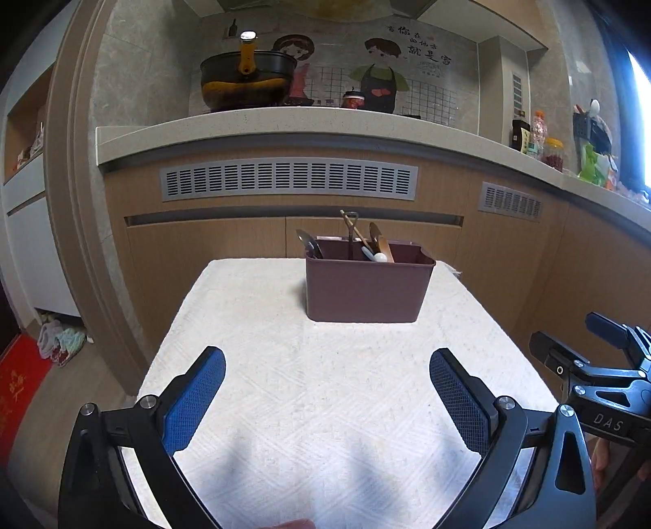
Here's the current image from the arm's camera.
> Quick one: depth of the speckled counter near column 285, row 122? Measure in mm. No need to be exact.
417
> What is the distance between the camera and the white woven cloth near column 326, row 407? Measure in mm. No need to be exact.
245
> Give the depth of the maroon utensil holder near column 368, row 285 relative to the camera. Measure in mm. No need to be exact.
346
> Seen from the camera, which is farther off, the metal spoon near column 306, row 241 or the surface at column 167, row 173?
surface at column 167, row 173
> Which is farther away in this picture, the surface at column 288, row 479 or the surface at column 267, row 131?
surface at column 267, row 131
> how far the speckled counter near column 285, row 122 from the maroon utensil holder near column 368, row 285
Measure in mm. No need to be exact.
348
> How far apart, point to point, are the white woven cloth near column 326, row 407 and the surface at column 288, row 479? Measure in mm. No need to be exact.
93
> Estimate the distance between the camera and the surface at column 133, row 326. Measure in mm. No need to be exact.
598
